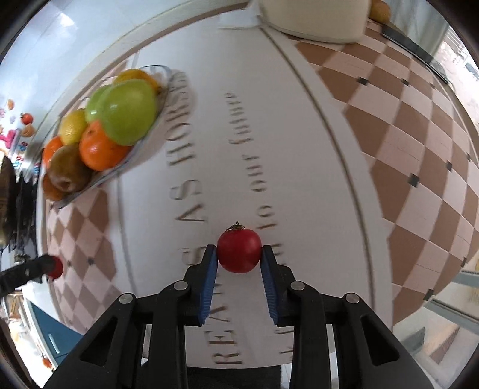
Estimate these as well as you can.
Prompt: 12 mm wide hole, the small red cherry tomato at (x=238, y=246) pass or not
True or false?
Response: false

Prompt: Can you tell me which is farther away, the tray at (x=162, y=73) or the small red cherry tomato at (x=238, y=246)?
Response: the tray

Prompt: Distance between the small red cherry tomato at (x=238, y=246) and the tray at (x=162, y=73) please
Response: 8.0 in

